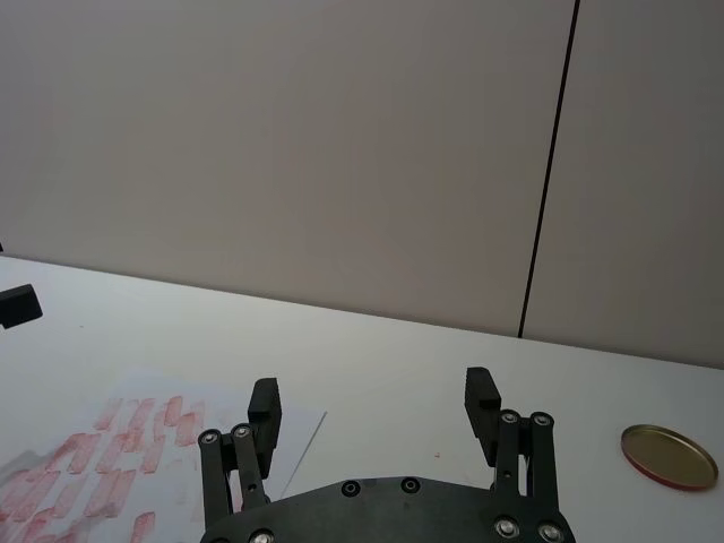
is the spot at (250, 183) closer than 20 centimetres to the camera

no

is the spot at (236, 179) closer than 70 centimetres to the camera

yes

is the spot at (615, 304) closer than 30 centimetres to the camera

no

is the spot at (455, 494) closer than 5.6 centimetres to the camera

no

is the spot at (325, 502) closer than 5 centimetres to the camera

no

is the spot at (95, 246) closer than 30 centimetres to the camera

no

